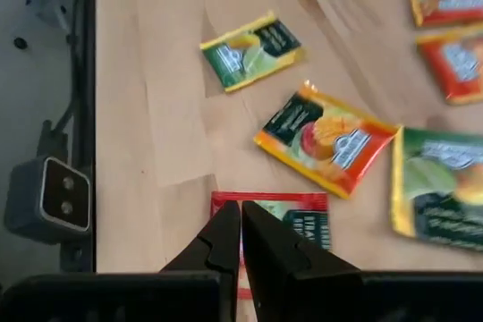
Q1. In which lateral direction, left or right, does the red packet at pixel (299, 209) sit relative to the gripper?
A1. Confirmed: right.

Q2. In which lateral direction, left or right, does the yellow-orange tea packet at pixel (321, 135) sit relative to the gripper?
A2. Confirmed: right.

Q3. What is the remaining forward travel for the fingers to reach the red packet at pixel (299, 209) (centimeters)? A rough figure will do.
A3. That'd be 7 centimeters.

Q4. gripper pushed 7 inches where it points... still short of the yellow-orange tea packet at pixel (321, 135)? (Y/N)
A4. N.

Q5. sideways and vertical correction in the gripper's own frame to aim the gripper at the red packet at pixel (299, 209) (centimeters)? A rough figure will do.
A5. Move the gripper 4 centimeters to the right and 4 centimeters down.

